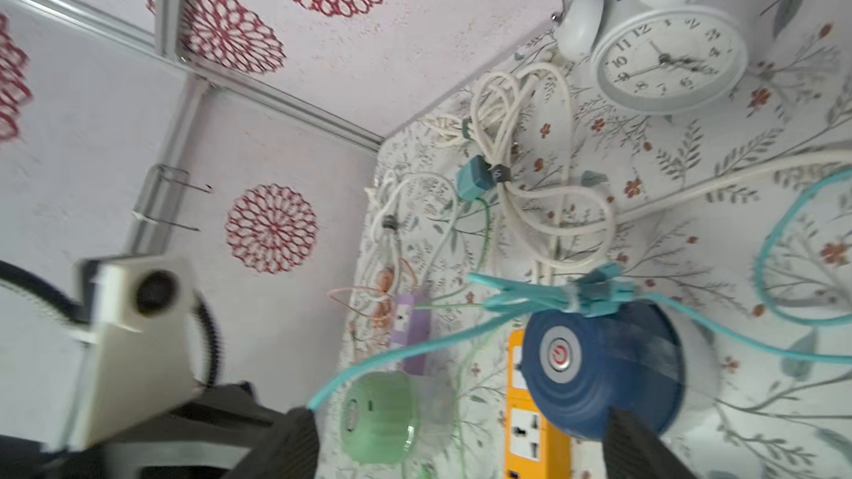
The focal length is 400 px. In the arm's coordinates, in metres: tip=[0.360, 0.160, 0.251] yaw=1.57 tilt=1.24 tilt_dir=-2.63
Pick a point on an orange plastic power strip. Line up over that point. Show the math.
Orange plastic power strip: at (537, 448)
Going straight down, the gripper lands at: (823, 444)
Gap right in the picture ≈ -0.183 m
Gap up in the picture ≈ -0.004 m
Picture right, in the arm's axes = (cos(yaw), sin(yaw)) = (cos(1.57), sin(1.57)) = (0.001, 1.000)
Picture up, in the arm's axes = (-sin(yaw), cos(yaw)) = (-1.000, 0.001)
Move = gap right × picture right + gap up × picture up = -0.183 × (0.001, 1.000) + (-0.004) × (-1.000, 0.001) = (0.004, -0.183) m
New position = tip + move = (0.360, 0.160) + (0.004, -0.183) = (0.364, -0.023) m
Distance to move = √(0.004² + (-0.183)²) = 0.183 m
Lined up before moving (within 0.02 m)? 0.183 ≥ 0.02, so no
